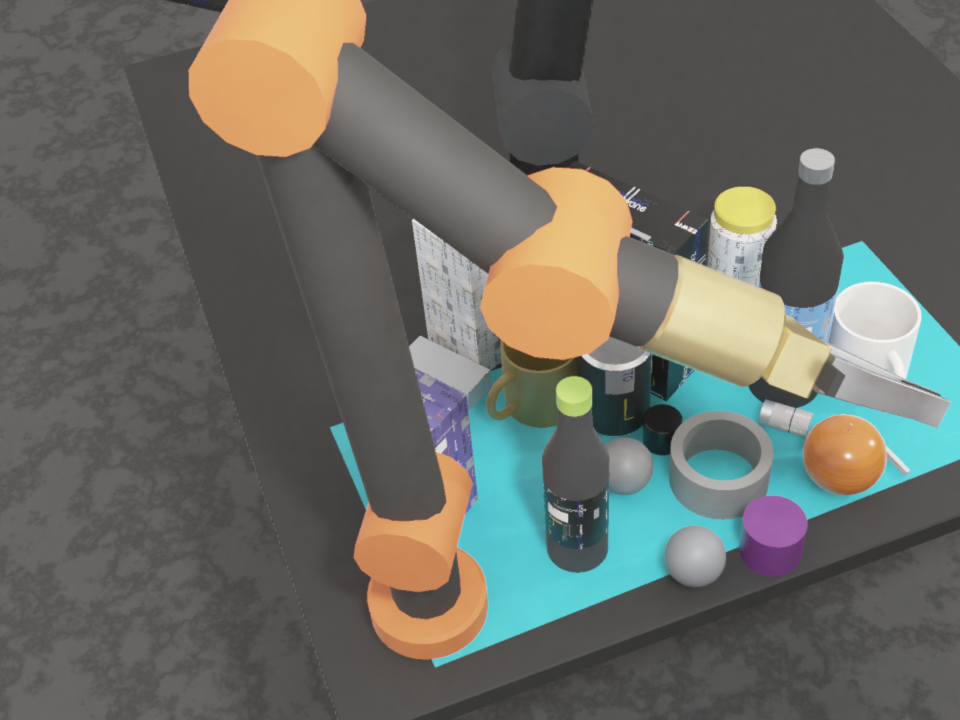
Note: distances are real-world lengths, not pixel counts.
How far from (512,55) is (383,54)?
19.71 inches

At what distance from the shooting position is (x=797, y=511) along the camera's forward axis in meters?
1.248

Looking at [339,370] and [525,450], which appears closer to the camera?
[339,370]

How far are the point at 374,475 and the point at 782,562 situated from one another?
0.417 meters

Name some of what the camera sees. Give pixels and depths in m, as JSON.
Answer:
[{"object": "cylinder", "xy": [772, 535], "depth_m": 1.232}]

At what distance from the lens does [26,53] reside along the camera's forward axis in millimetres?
3054

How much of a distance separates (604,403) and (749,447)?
0.150m

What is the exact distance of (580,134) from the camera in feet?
4.694

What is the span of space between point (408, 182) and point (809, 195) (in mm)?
528

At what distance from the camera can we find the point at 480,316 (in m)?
1.387

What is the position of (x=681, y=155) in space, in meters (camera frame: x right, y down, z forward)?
(0.253, -0.257, 1.681)

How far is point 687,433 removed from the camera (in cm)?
131.9

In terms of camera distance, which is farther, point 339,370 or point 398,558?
point 398,558

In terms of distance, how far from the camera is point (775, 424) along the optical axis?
1362 millimetres

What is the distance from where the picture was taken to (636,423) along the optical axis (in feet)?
4.502

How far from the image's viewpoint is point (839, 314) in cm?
138.8

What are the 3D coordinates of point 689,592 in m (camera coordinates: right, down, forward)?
(0.196, 0.218, 1.253)
